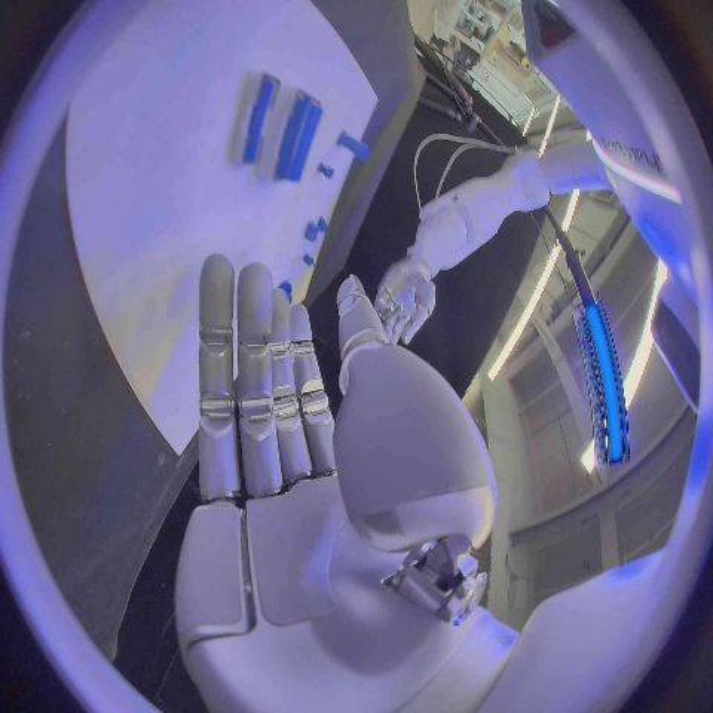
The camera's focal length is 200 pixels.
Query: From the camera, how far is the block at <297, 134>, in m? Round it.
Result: around 0.12 m
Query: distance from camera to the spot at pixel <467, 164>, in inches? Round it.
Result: around 20 in
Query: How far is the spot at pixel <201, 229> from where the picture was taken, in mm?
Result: around 115 mm
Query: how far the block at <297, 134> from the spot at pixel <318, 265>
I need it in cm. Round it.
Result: around 37 cm
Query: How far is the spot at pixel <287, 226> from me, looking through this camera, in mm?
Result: around 236 mm
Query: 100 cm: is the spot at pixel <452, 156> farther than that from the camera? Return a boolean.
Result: false
